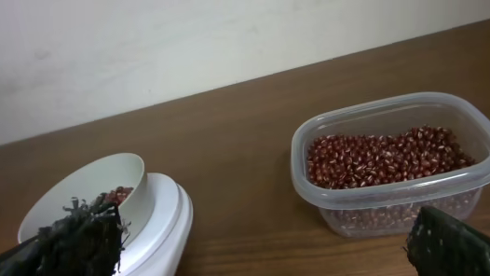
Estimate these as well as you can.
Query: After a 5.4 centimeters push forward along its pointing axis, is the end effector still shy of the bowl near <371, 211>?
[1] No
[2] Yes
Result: 2
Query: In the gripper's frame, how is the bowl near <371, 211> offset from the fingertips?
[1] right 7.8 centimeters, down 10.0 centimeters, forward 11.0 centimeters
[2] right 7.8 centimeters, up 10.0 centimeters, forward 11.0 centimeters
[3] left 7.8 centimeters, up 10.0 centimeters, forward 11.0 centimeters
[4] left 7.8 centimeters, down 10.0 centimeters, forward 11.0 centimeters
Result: 1
